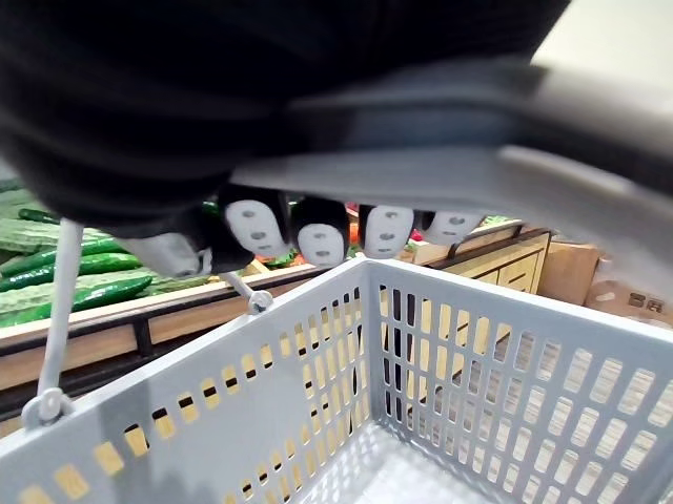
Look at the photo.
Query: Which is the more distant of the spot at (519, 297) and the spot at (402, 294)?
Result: the spot at (402, 294)
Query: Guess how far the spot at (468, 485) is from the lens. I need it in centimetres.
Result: 28.6 cm
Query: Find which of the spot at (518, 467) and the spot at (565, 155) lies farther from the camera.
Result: the spot at (518, 467)
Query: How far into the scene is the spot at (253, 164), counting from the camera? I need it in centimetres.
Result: 6.7 cm
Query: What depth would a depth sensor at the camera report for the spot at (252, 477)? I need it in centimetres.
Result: 24.4 cm
